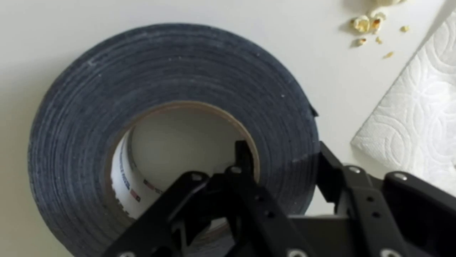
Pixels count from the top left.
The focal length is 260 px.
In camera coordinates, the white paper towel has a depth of 20.0 centimeters.
